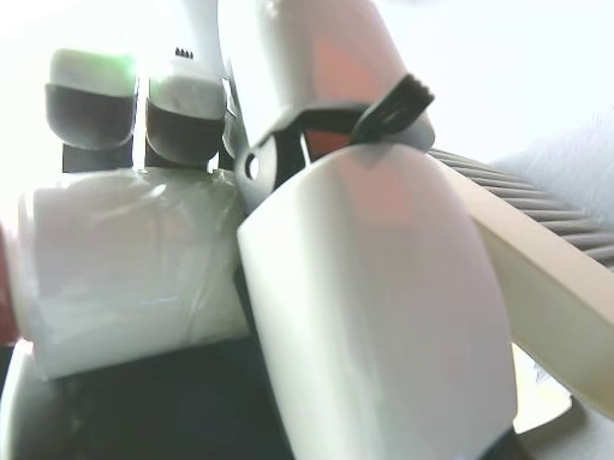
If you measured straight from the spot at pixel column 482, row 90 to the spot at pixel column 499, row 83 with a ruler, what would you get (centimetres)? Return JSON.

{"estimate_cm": 1.0}

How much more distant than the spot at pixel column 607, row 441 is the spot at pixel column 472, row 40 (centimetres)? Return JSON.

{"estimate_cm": 4.4}

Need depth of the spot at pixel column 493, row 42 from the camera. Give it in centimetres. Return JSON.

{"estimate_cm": 22.0}

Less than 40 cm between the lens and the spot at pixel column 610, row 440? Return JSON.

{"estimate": true}

